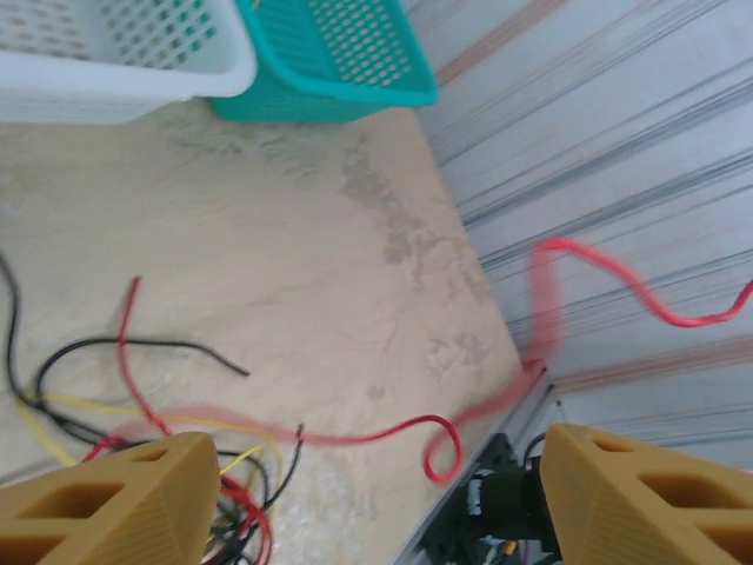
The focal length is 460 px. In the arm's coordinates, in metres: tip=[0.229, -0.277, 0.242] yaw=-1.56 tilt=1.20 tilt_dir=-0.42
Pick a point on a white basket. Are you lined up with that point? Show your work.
White basket: pixel (90, 77)
Where the gripper would land if it went straight down: (39, 511)
Gap right in the picture ≈ -0.067 m (as if seen from straight overhead; perspective puts the point's pixel right of the landing spot)
Gap up in the picture ≈ 0.165 m
Picture right, in the arm's axes = (cos(yaw), sin(yaw)) = (cos(-1.56), sin(-1.56)) = (0.011, -1.000)
Picture up, in the arm's axes = (-sin(yaw), cos(yaw)) = (1.000, 0.011)
Move = gap right × picture right + gap up × picture up = -0.067 × (0.011, -1.000) + 0.165 × (1.000, 0.011) = (0.164, 0.069) m
Target = tip + move = (0.229, -0.277) + (0.164, 0.069) = (0.393, -0.208) m
Distance to move = √(0.164² + 0.069²) = 0.178 m
Lined up (within 0.02 m)? 0.178 ≥ 0.02, so no
